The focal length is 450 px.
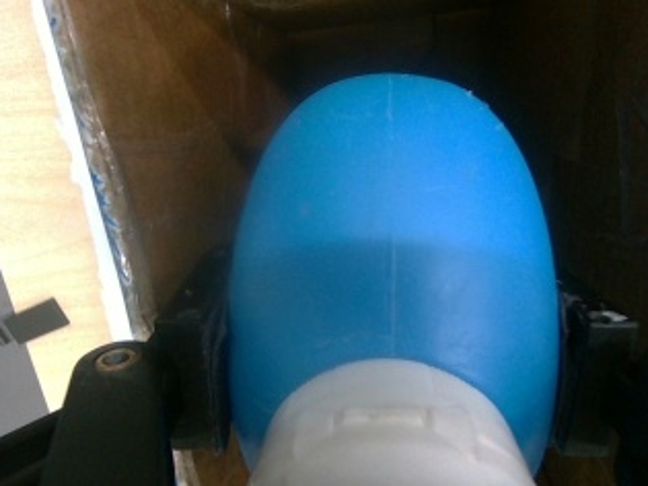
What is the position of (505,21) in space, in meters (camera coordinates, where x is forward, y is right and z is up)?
(0.180, 0.073, 0.090)

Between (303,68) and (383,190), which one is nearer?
(383,190)

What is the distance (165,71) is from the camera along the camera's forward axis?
3.59 inches

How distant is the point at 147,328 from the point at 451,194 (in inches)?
2.06

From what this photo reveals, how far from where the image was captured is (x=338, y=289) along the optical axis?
70mm

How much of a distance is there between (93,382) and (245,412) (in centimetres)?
2.5

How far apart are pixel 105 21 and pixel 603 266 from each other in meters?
0.10

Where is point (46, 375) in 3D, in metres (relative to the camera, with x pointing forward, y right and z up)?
(0.319, -0.199, -0.095)

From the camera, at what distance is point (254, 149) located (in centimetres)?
14.3

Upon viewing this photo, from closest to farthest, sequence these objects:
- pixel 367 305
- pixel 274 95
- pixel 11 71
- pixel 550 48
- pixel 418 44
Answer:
pixel 367 305 → pixel 550 48 → pixel 274 95 → pixel 418 44 → pixel 11 71

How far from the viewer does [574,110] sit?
11.8cm

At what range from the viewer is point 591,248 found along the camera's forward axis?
0.10 meters

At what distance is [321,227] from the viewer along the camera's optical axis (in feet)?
0.24

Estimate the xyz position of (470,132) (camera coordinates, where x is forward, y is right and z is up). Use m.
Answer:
(0.077, 0.025, 0.019)

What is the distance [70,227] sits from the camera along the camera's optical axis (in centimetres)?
27.5

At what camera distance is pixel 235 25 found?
0.429 ft

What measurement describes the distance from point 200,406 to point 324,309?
0.03 meters

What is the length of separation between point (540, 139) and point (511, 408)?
0.10m

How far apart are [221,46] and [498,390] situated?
0.350 ft

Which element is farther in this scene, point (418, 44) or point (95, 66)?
point (418, 44)

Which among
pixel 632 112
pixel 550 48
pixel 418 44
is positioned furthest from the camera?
pixel 418 44

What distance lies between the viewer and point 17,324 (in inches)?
12.12

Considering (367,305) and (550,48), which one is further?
(550,48)
